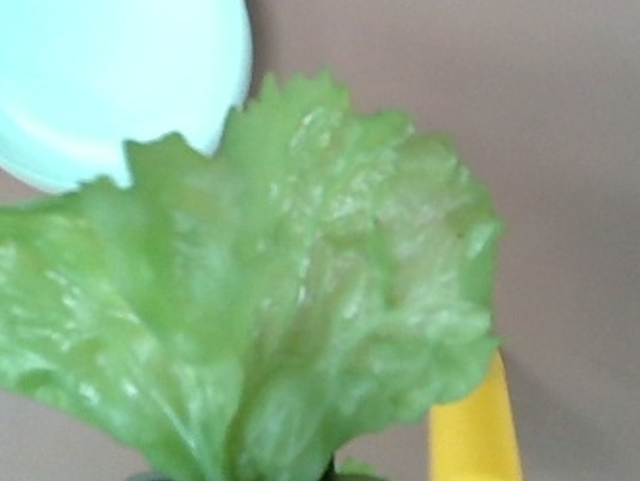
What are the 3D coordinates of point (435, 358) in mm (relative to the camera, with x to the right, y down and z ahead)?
(18, 18, 116)

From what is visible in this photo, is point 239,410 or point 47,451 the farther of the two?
point 47,451

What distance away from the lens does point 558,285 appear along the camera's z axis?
465 mm

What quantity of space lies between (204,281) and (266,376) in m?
0.02

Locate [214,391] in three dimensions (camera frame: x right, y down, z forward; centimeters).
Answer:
(-1.6, 2.2, 11.2)

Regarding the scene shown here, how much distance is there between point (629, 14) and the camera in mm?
387

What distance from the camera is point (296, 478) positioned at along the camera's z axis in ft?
0.39

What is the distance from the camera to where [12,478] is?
2.011 feet

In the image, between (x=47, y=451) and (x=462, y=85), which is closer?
(x=462, y=85)

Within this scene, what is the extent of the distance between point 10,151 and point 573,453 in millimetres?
420

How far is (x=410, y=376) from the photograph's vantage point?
0.12m

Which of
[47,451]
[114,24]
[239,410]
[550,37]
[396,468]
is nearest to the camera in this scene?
[239,410]

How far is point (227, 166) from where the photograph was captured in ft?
0.42

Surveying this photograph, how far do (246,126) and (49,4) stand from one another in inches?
13.50

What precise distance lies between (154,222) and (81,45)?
35.3 cm

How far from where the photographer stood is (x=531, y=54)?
15.90 inches

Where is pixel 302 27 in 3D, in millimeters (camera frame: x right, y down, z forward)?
(-10, -121, 416)

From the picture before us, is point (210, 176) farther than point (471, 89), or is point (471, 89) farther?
point (471, 89)

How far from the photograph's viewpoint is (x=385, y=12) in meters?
0.41

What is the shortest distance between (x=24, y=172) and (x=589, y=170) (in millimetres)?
340

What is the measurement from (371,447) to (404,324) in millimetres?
449

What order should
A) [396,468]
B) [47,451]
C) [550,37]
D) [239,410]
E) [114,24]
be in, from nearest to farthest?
[239,410] → [550,37] → [114,24] → [396,468] → [47,451]

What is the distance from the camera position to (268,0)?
0.41m
